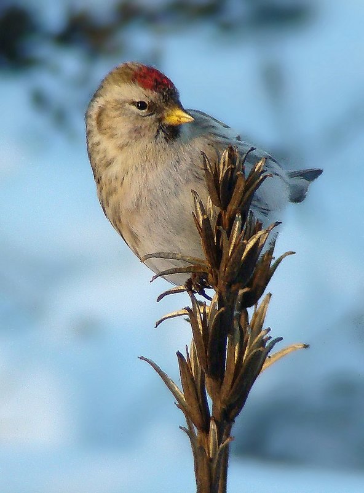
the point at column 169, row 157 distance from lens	375 mm
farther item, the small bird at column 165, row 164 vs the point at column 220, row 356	The small bird at column 165, row 164
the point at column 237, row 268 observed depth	232 mm
